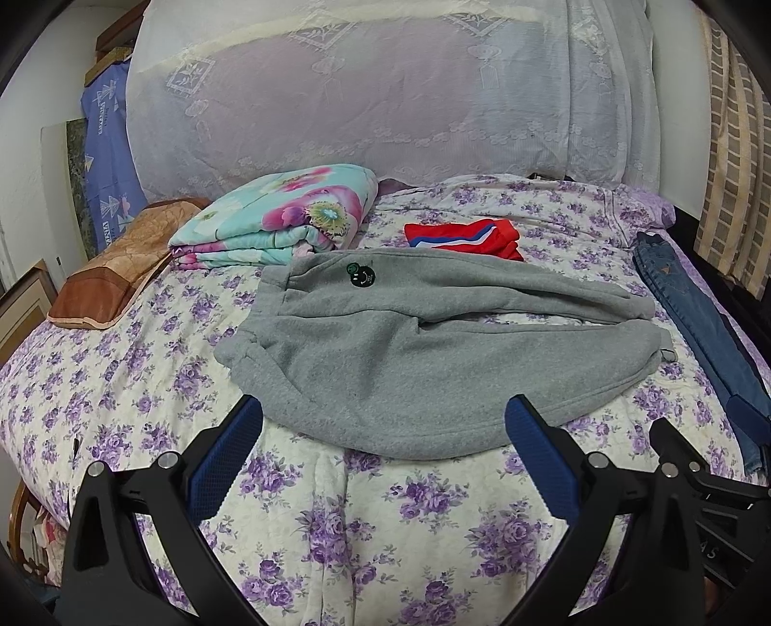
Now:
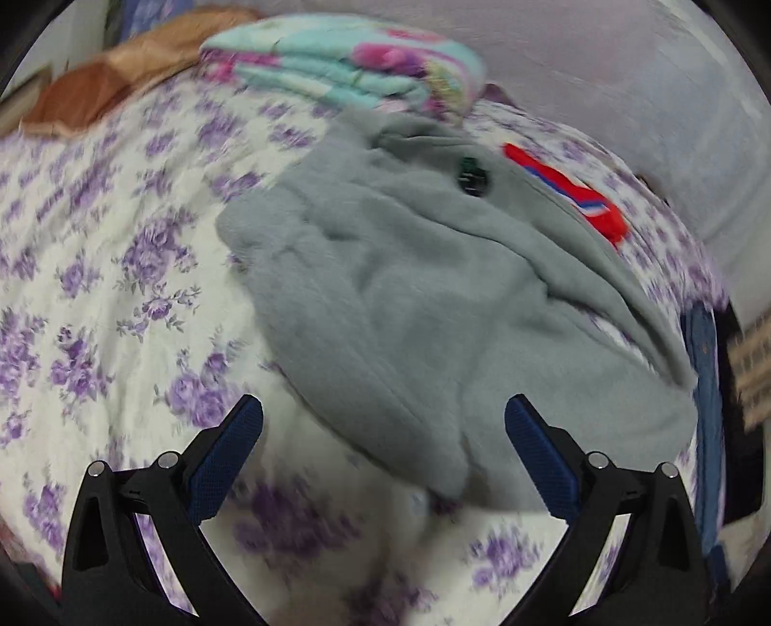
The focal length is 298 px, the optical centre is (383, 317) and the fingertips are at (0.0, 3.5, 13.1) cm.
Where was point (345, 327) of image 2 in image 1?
[277, 383]
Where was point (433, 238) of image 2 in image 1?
[320, 327]
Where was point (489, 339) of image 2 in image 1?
[372, 366]
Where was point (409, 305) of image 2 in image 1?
[311, 363]
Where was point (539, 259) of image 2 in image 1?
[402, 306]
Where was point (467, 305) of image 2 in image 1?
[345, 353]
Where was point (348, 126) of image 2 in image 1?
[267, 283]
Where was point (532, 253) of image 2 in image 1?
[394, 304]
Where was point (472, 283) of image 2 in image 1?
[349, 340]
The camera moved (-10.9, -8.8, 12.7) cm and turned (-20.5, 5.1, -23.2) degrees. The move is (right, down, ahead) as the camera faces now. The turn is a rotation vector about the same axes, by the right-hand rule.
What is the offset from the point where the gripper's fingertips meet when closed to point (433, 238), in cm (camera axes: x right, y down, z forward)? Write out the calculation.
Same point in image 1: (320, 327)
Lens distortion: small
Corrected for the turn = (320, 327) rotated by (20.5, -5.1, 23.2) degrees = (311, 184)
Disparity in x = 311 − 433 = -122 px
Pixels from centre = 311 − 383 = -72 px
Depth = (focal length × move right − pixels from centre × move ahead) ÷ disparity = (298 × (-10.9) − (-72) × 12.7) ÷ (-122) = (-3248.2 − (-914.4)) ÷ (-122) = -2333.8 ÷ (-122) = 19.1 cm
Right of the camera ≈ 3.4 cm
Down from the camera ≈ -5.2 cm
From the fingertips = (right, down, depth) − fingertips = (3.4, -5.2, 19.1) − (0.0, 3.5, 13.1) = (3.4, -8.7, 6.0) cm
Between the fingers? no
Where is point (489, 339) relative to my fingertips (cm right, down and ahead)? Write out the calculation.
Same point in image 1: (372, 366)
Lens distortion: small
Corrected for the turn = (372, 366) rotated by (20.5, -5.1, 23.2) degrees = (348, 247)
Disparity in x = 348 − 489 = -141 px
Pixels from centre = 348 − 383 = -35 px
Depth = (focal length × move right − pixels from centre × move ahead) ÷ disparity = (298 × (-10.9) − (-35) × 12.7) ÷ (-141) = (-3248.2 − (-444.5)) ÷ (-141) = -2803.7 ÷ (-141) = 19.9 cm
Right of the camera ≈ 7.5 cm
Down from the camera ≈ 1.6 cm
From the fingertips = (right, down, depth) − fingertips = (7.5, 1.6, 19.9) − (0.0, 3.5, 13.1) = (7.5, -1.9, 6.8) cm
Between the fingers? no
